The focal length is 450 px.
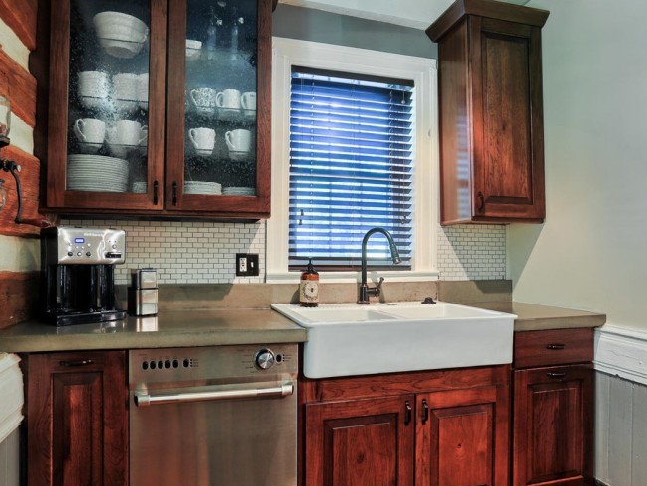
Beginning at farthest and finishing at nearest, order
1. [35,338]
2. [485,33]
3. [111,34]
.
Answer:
[485,33]
[111,34]
[35,338]

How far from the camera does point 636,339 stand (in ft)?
6.25

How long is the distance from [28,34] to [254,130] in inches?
36.3

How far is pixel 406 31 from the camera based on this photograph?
259 cm

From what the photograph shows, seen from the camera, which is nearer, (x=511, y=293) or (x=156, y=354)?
(x=156, y=354)

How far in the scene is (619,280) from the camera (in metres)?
2.03

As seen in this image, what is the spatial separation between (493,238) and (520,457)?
1259 mm

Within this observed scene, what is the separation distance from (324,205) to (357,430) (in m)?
1.21

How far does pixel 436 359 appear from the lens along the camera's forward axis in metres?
1.81

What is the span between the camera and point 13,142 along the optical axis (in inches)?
62.5

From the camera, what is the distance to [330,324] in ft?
5.48

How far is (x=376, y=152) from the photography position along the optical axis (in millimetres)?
2579

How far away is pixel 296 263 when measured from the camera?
2429 mm

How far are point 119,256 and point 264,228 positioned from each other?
2.47ft

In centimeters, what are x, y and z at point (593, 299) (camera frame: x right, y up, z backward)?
(131, -27, -216)

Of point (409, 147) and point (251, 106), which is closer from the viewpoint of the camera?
point (251, 106)

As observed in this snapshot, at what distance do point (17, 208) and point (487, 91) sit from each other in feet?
7.22

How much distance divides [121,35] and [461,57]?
1.66 metres

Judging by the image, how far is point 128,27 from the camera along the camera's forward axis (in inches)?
74.1

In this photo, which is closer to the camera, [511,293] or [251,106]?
[251,106]

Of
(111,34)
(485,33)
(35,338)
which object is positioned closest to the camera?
(35,338)

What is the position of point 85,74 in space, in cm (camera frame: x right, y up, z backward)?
(-97, 69, -185)

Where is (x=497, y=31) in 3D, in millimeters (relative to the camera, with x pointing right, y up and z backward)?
(925, 1122, -2384)
